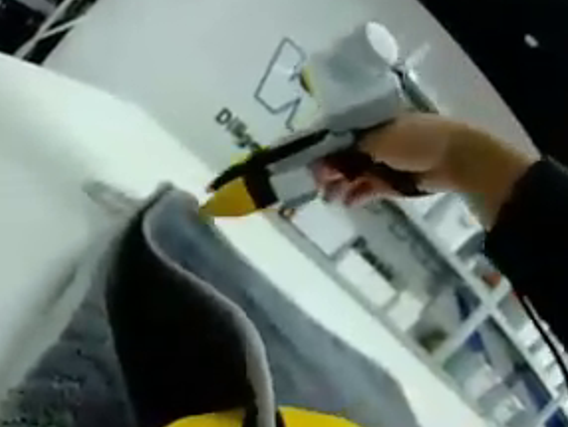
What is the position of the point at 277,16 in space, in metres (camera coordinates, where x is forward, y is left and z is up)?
(2.604, 0.030, 1.312)

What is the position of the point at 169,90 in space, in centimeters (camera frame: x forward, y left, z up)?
(258.0, 73.0, 80.2)

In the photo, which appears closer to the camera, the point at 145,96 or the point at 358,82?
the point at 358,82

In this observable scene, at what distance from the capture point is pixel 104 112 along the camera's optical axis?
0.574m

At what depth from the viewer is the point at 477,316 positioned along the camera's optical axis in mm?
2512

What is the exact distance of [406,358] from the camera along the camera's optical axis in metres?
1.005

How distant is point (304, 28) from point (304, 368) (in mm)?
2734

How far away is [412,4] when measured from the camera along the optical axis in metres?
2.745

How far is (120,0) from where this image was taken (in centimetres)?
232.4

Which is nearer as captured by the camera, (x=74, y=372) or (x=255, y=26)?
(x=74, y=372)

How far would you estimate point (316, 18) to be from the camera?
2.656m

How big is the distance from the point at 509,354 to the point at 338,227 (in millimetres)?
2390

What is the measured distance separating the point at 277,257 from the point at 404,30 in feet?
8.630

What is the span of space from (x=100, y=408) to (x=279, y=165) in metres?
0.242

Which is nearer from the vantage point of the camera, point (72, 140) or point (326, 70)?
point (326, 70)

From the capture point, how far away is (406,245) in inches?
120.60

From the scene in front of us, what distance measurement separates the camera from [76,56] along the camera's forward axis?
2352mm
